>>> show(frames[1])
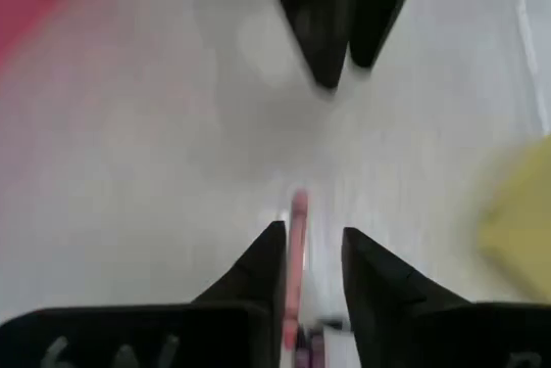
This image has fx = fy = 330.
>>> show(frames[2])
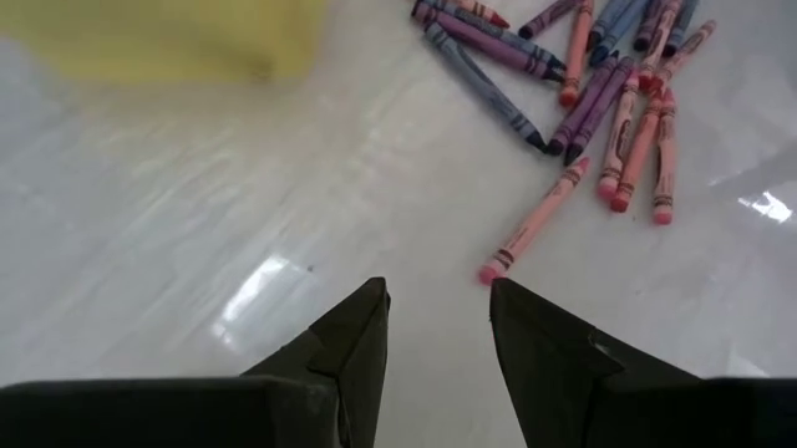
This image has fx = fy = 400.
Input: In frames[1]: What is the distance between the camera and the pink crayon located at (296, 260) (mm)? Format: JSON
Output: {"estimate_mm": 232}
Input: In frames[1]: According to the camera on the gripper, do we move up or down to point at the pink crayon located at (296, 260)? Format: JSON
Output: {"estimate": "down"}
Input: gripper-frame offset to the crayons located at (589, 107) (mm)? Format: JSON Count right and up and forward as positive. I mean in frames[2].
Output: {"right_mm": 95, "up_mm": 42, "forward_mm": 140}
